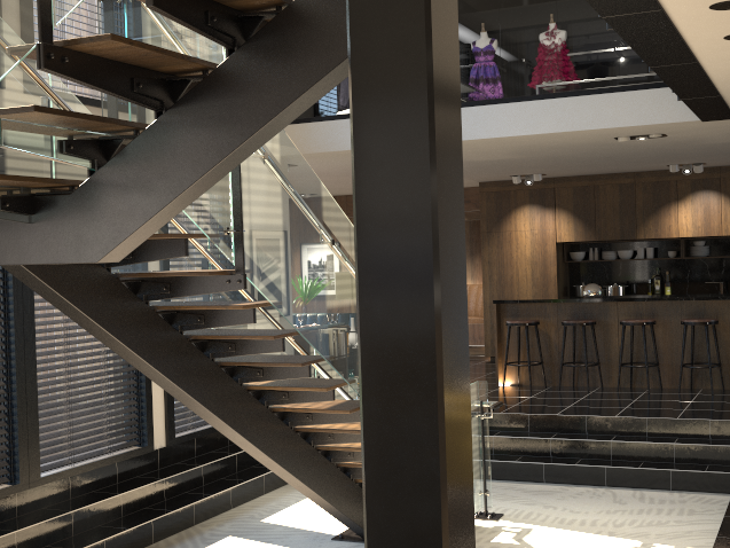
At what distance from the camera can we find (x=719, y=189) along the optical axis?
13960 millimetres

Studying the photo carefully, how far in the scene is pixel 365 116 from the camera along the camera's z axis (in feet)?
6.57

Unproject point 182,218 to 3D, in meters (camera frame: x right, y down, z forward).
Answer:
(-1.15, -0.35, 6.39)

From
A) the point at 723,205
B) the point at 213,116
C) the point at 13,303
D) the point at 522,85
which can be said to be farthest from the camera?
the point at 522,85

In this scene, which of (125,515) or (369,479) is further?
(125,515)

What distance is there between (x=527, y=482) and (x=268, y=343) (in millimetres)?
4701

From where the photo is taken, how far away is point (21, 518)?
7158 millimetres

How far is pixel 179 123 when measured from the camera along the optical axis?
131 inches

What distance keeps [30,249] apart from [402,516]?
211cm

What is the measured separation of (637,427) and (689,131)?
2871 millimetres

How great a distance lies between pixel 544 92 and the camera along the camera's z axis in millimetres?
28790

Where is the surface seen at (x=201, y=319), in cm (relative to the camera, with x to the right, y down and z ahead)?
(-85, 24, 529)

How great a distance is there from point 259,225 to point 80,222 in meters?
1.69

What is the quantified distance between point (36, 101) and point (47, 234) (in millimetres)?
1914

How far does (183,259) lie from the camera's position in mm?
6391

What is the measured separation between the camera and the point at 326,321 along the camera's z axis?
5770 mm

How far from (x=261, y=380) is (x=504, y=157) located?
659 cm

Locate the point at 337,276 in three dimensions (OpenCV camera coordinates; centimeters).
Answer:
(-16, 2, 593)

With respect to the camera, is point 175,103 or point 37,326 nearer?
point 175,103

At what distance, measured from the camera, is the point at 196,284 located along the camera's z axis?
4967 mm

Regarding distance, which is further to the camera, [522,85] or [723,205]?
[522,85]

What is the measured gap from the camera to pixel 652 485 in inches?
353

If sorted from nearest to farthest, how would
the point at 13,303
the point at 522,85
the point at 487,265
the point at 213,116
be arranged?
the point at 213,116 → the point at 13,303 → the point at 487,265 → the point at 522,85
